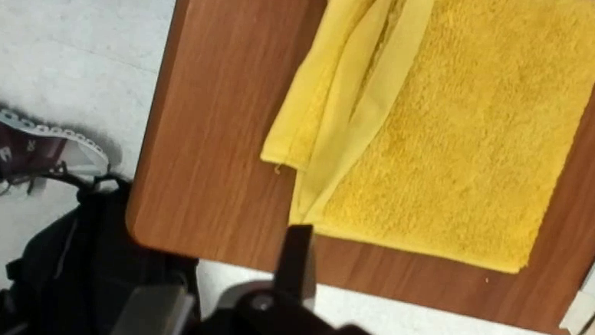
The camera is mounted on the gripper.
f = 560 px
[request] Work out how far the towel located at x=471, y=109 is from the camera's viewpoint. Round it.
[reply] 33 cm
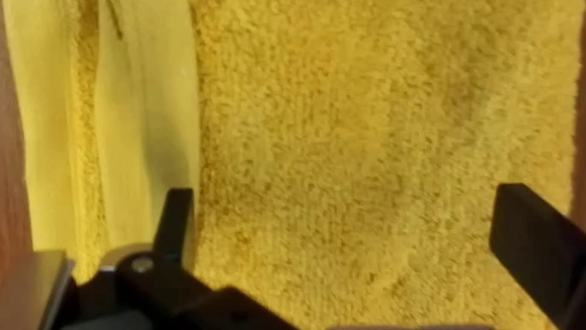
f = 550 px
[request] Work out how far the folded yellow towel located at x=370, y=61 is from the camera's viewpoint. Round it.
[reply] 18 cm
